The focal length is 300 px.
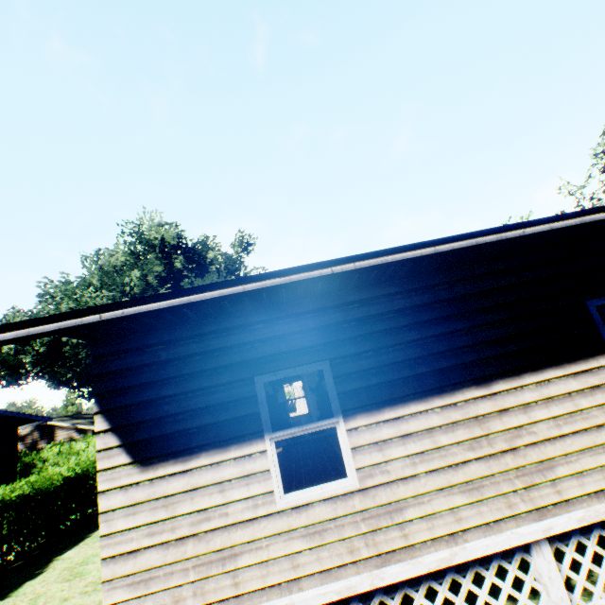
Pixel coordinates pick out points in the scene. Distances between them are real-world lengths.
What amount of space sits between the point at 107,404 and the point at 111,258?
4041 cm

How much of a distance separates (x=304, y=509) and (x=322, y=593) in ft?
2.69

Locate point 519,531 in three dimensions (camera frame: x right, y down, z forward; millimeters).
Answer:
(2608, 2756, 3637)

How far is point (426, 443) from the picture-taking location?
12.9 feet

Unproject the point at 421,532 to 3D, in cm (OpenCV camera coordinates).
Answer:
(144, 279, 367)

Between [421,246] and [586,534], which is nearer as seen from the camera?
[421,246]

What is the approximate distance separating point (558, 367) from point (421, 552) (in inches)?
121

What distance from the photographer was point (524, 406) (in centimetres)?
410

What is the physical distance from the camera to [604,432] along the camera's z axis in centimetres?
404

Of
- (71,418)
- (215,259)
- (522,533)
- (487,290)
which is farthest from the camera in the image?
(215,259)

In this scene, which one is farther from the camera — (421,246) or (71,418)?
(71,418)

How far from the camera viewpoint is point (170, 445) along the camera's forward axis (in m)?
3.84

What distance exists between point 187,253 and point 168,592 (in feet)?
123

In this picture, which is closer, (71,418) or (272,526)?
(272,526)

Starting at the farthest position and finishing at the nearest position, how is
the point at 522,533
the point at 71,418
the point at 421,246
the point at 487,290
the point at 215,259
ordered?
the point at 215,259 > the point at 71,418 > the point at 487,290 > the point at 522,533 > the point at 421,246

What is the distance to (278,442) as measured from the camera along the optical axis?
13062 millimetres

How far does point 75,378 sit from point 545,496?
37299 millimetres

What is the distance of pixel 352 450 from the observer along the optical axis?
3891 millimetres

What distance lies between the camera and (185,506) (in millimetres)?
3666

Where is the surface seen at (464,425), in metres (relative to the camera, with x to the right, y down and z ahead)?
(2.15, 1.64, 4.01)

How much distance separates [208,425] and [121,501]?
1291 millimetres

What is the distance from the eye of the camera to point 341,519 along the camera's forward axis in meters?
3.68

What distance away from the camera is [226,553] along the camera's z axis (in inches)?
140
